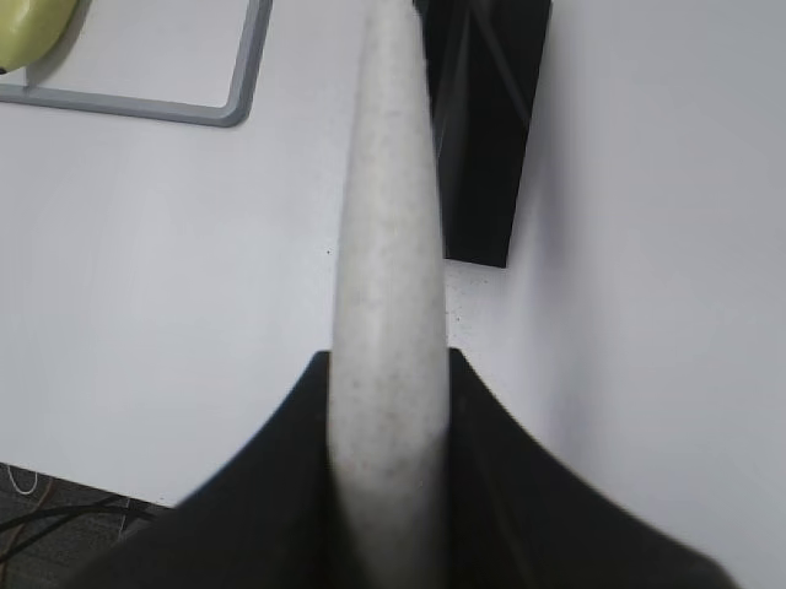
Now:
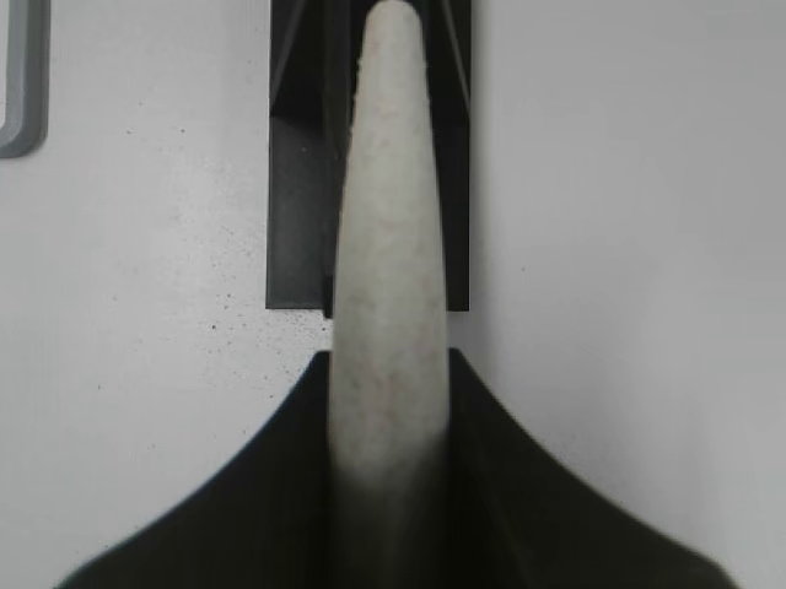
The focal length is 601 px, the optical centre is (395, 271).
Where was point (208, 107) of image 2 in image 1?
[350, 107]
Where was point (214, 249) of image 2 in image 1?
[337, 200]
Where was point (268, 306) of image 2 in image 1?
hidden
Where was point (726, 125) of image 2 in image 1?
[733, 154]
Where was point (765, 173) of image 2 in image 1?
[762, 194]
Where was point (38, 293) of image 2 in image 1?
[225, 214]
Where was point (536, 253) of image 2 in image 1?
[564, 232]
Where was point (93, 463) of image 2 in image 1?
[238, 328]
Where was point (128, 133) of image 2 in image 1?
[297, 119]
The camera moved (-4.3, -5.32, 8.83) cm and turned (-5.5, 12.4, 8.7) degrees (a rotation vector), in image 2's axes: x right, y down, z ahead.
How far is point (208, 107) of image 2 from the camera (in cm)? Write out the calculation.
Same point in image 1: (350, 107)
Lens distortion: small
Without the rotation = (350, 107) rotated by (5.5, -12.4, -8.7) degrees = (180, 54)
Parallax in y = 54 - 107 = -53 px
Pixels from centre = 54 - 271 = -217 px
Depth = (focal length × move down - pixels from centre × move ahead) / parallax = (601 × (-5.32) - (-217) × 8.83) / (-53) = (-3197.32 - (-1916.11)) / (-53) = -1281.21 / (-53) = 24.2 cm
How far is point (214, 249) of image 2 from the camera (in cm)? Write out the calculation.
Same point in image 1: (337, 200)
Lens distortion: small
Without the rotation = (337, 200) rotated by (5.5, -12.4, -8.7) degrees = (184, 156)
Parallax in y = 156 - 249 = -93 px
Pixels from centre = 156 - 271 = -115 px
Depth = (focal length × move down - pixels from centre × move ahead) / parallax = (601 × (-5.32) - (-115) × 8.83) / (-93) = (-3197.32 - (-1015.45)) / (-93) = -2181.87 / (-93) = 23.5 cm
